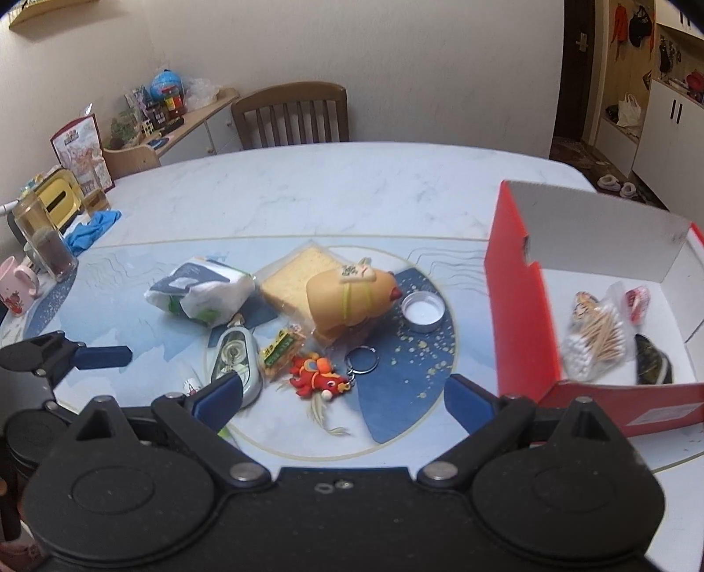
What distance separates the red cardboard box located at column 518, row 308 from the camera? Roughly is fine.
9 inches
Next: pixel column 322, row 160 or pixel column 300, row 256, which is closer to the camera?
Pixel column 300, row 256
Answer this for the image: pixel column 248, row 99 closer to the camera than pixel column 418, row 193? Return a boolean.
False
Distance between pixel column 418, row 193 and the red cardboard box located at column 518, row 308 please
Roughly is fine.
12 inches
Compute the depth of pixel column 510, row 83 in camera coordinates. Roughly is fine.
37 inches
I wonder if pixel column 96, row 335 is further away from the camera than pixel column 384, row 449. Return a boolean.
True
